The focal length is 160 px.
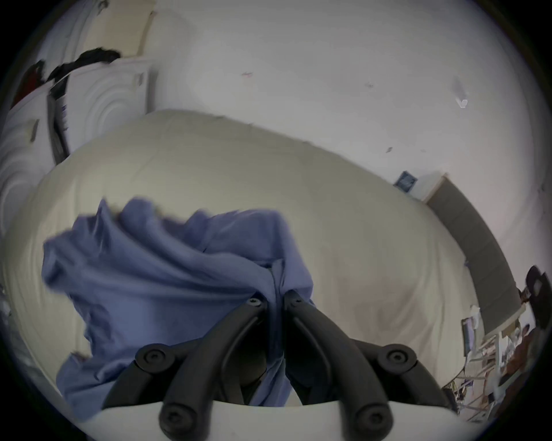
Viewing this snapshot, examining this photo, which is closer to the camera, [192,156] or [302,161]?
[192,156]

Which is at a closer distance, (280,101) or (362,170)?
(280,101)

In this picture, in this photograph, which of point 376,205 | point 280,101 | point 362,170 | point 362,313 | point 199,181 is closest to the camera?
point 362,313

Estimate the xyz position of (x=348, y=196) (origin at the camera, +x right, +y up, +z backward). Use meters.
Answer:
(0.270, 0.092, -0.567)

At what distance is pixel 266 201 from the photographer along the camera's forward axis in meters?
0.371

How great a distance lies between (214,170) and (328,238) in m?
0.330

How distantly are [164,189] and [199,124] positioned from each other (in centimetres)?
56.7

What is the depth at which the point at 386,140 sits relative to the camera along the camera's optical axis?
825 millimetres

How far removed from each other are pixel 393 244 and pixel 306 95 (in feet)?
2.733

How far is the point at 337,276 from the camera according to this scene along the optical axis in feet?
0.932

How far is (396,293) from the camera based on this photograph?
0.295 m

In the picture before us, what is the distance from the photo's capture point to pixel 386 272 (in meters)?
0.337

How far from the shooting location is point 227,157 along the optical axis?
1.544ft

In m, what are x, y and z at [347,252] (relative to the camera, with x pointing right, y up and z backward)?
(0.159, -0.071, -0.341)

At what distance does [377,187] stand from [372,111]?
472mm

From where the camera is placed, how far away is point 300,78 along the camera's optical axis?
64.0 centimetres

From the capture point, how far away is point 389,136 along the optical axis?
80.6 centimetres

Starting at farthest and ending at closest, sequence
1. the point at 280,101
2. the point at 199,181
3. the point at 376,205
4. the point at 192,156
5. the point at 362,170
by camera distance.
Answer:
the point at 362,170 → the point at 280,101 → the point at 376,205 → the point at 192,156 → the point at 199,181

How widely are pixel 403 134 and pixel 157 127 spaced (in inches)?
55.35

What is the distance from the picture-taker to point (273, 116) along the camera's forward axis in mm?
796

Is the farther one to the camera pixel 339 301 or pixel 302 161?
pixel 302 161

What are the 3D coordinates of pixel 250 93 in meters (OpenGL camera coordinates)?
(-0.141, 0.694, -0.706)

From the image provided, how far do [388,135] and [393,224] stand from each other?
0.676 meters
